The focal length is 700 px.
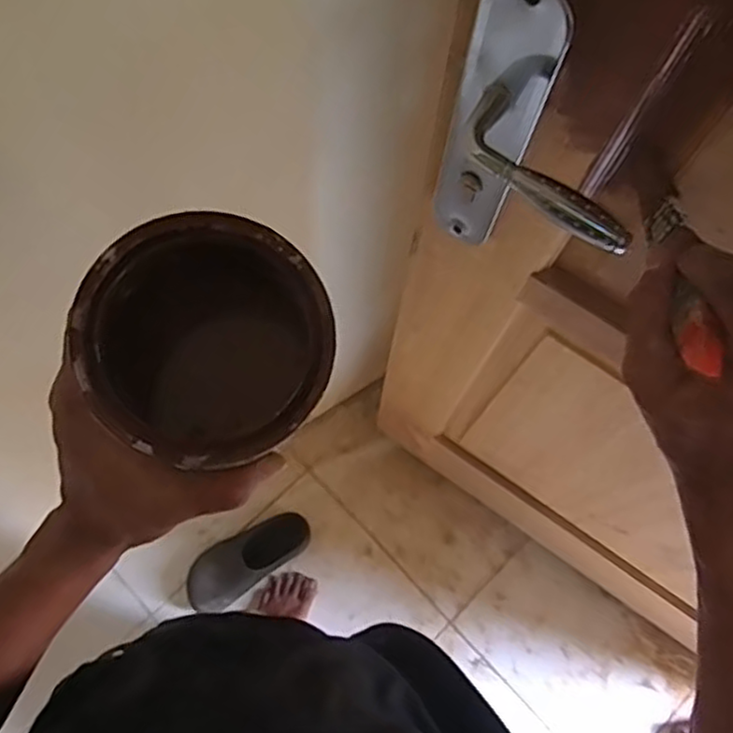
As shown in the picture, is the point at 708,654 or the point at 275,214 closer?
the point at 708,654

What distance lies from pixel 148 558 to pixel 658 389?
3.862ft

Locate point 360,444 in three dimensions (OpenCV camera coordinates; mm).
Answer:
(-12, 153, 1362)

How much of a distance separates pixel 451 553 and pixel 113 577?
24.98 inches

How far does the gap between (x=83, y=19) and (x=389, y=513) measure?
3.465ft

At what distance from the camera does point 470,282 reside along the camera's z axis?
2.015ft

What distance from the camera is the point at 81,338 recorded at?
0.273 metres

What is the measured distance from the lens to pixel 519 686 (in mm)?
1210

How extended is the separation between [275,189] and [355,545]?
33.92 inches

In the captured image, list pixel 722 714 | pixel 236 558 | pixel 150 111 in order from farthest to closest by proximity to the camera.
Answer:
1. pixel 236 558
2. pixel 150 111
3. pixel 722 714

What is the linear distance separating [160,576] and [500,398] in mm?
802

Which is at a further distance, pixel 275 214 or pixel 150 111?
pixel 275 214

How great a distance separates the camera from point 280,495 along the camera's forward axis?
1333mm

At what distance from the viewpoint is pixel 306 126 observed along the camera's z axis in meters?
0.568

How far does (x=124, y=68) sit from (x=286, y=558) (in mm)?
960

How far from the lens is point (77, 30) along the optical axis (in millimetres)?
434

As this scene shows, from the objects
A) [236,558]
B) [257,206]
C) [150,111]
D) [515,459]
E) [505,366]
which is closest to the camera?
[150,111]

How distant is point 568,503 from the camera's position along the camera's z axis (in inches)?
38.02

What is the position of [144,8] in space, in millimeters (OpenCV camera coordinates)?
(-141, -228, 444)

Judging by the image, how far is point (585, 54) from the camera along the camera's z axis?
377mm

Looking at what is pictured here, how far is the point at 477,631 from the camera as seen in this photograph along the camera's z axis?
49.60 inches

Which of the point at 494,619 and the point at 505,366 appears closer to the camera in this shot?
the point at 505,366

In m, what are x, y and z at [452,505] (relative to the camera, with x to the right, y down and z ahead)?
(0.163, 0.265, 1.330)
